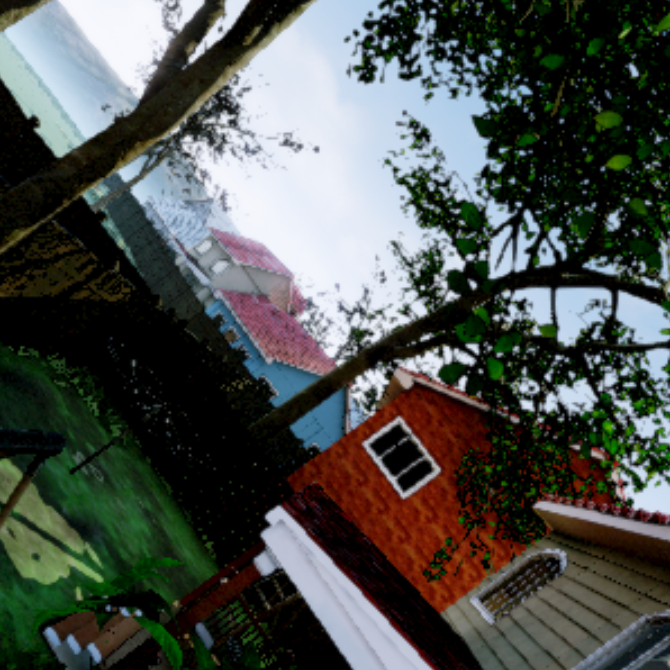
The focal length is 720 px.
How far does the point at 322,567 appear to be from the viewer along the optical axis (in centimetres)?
580

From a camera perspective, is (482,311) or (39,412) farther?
(39,412)

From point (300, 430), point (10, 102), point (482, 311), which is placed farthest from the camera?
point (300, 430)

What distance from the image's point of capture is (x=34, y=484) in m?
9.85

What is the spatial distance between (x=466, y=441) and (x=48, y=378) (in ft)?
41.6

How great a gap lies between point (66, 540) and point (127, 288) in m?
6.07

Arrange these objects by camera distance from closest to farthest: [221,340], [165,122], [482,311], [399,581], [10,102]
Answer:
[482,311], [165,122], [399,581], [10,102], [221,340]

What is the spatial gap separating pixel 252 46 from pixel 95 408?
9935mm

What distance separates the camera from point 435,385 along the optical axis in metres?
21.8

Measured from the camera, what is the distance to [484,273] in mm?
2674

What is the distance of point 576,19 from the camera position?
2.85 metres

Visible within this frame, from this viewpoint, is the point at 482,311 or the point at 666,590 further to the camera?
the point at 666,590

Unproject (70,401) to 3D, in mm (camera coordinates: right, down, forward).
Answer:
(-5421, 1344, 14075)

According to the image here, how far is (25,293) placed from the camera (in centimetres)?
1164

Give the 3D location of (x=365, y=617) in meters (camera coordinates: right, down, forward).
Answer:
(0.20, 2.23, 5.73)

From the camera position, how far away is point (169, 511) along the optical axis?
610 inches

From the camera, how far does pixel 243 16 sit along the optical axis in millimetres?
7033

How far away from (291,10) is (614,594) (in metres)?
7.71

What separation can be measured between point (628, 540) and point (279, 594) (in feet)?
18.3

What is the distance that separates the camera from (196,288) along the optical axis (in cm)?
5987

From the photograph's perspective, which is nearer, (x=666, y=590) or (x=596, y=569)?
(x=666, y=590)

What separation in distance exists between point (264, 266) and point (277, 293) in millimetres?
3070

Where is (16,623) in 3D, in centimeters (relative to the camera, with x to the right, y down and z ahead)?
(-336, 302, 718)
